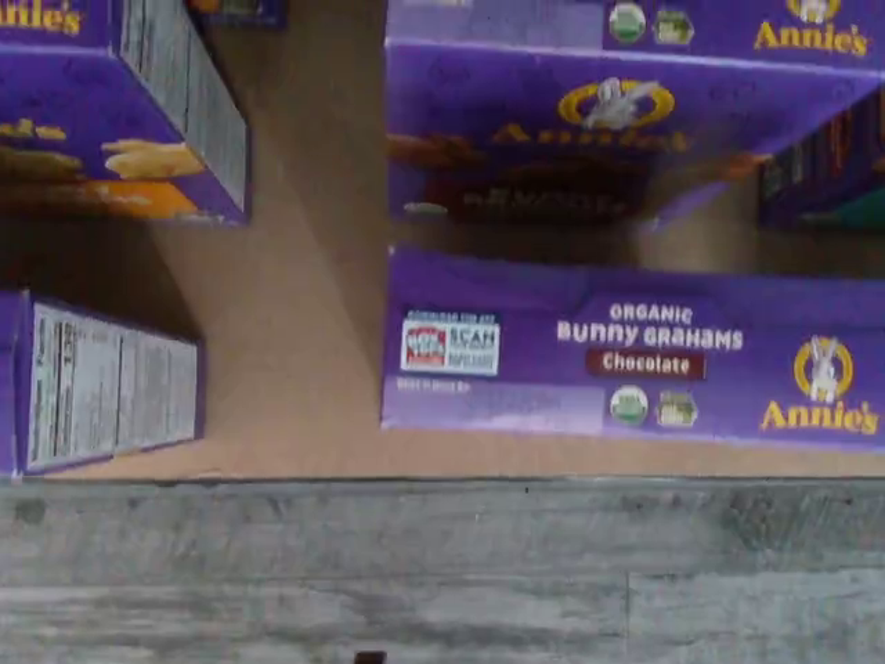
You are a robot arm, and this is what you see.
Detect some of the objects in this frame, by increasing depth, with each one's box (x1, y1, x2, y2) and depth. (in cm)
1. purple snack box: [382, 249, 885, 451], 21.1 cm
2. purple snack box: [0, 290, 205, 477], 24.1 cm
3. purple snack box: [0, 0, 249, 224], 24.8 cm
4. purple snack box: [386, 0, 885, 224], 25.8 cm
5. purple snack box: [759, 89, 885, 230], 35.9 cm
6. brown cardboard sheet: [0, 0, 885, 479], 41.0 cm

